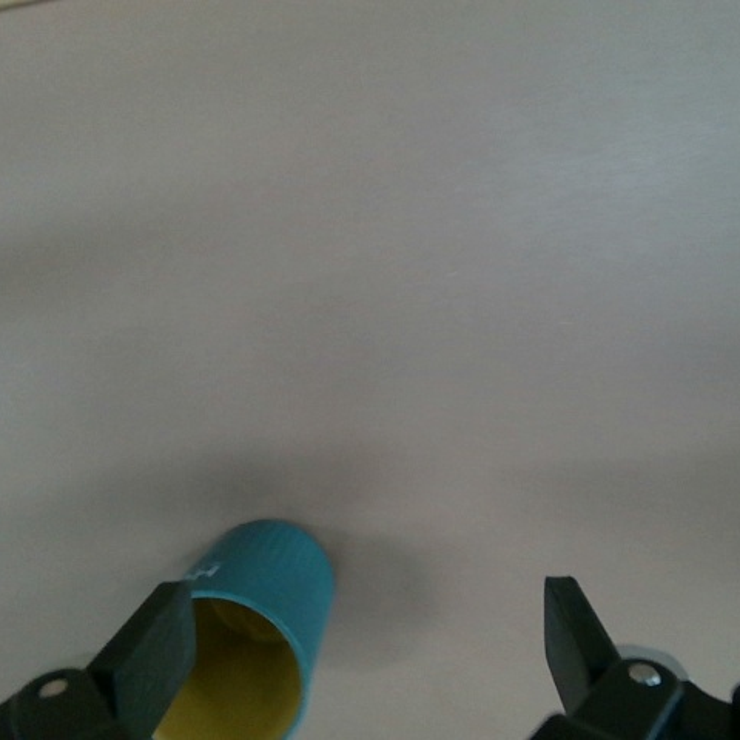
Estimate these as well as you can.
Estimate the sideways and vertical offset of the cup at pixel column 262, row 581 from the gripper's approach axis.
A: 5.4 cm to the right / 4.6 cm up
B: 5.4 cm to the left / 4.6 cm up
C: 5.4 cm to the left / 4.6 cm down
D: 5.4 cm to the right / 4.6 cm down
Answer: C
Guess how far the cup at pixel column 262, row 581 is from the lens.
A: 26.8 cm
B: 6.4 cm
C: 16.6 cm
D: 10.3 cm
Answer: A
